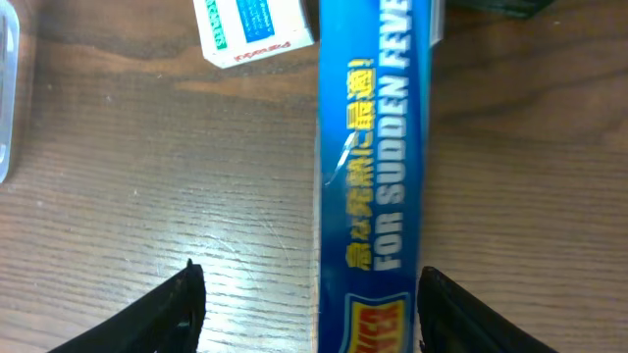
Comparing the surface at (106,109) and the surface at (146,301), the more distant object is the surface at (106,109).
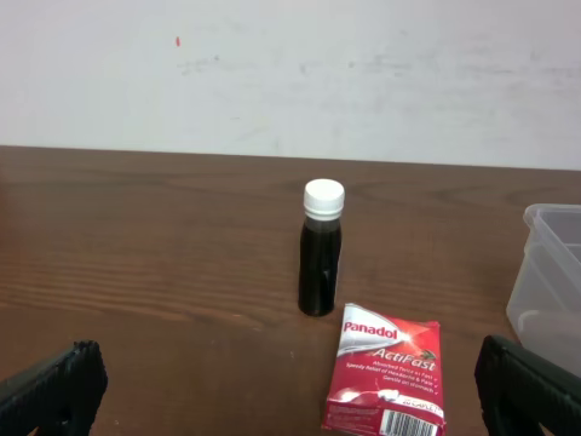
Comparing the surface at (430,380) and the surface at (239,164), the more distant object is the surface at (239,164).
